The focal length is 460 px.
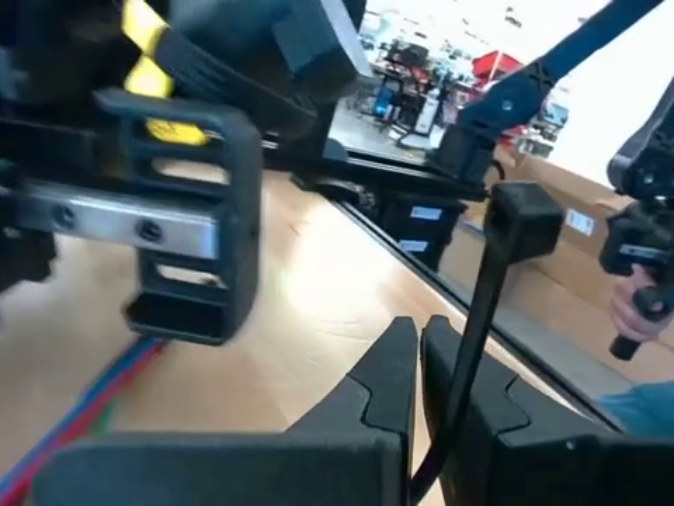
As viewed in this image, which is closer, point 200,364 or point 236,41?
point 236,41

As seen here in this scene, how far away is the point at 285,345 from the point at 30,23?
13.1 cm

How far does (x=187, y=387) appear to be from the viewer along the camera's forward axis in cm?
15.4

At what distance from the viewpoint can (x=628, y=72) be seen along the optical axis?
9.352 feet

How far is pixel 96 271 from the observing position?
0.645 ft

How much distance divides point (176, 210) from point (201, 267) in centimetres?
1.4

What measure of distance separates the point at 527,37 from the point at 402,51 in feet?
3.648

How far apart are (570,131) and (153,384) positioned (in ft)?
11.707

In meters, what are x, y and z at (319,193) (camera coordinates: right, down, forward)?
(-0.014, -0.051, 0.396)

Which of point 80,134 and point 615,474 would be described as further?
point 80,134

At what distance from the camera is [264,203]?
33.4cm

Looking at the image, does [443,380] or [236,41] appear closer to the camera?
[443,380]

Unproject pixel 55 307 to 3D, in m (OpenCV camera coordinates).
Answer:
(-0.101, 0.020, 0.170)

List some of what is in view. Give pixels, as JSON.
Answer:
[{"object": "thin black zip tie", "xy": [489, 304]}]

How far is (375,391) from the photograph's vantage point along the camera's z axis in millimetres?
67

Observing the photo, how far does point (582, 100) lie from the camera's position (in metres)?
3.081

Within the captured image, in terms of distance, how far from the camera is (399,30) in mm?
4089

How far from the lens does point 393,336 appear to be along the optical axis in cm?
9.0
